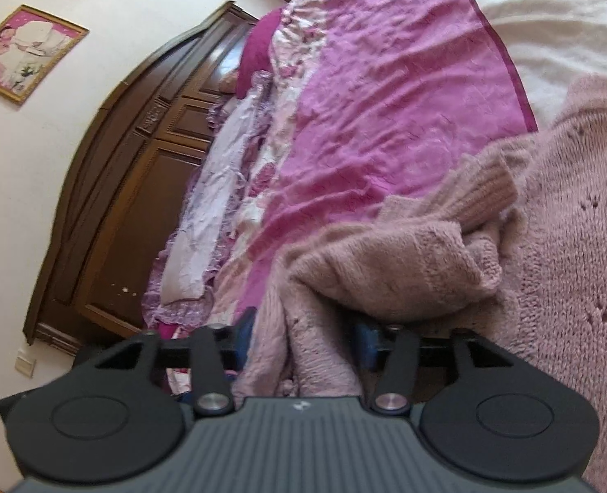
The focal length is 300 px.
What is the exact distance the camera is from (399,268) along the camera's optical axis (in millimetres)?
99

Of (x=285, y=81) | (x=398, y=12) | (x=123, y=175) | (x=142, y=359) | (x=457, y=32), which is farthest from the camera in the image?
(x=123, y=175)

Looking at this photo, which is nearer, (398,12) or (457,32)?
(457,32)

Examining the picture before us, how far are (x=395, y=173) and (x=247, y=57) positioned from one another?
1044mm

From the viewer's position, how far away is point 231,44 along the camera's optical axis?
4.630 ft

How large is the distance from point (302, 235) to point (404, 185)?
164mm

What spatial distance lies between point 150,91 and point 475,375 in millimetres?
1538

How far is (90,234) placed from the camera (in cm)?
96.4

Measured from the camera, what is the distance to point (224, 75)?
1159 mm

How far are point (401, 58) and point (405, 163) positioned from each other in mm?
183

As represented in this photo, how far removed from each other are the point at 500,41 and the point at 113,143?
4.374ft

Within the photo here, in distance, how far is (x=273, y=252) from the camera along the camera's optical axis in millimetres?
444

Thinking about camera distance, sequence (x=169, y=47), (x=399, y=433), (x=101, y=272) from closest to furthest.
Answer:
(x=399, y=433), (x=101, y=272), (x=169, y=47)

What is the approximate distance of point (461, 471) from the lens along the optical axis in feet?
0.12

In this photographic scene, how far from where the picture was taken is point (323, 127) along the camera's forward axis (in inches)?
18.87

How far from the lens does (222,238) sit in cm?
64.9

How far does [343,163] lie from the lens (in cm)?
35.2

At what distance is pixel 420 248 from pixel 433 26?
0.38 meters

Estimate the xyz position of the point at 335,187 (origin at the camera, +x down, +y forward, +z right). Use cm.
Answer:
(-7.0, 35.7, 3.9)

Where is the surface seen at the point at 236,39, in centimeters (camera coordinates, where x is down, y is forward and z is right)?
(-120.2, 144.1, -39.0)

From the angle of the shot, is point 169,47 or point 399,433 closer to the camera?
point 399,433

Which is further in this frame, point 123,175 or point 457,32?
point 123,175

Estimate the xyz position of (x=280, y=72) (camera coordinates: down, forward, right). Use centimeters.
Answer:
(-53.3, 82.6, -7.1)
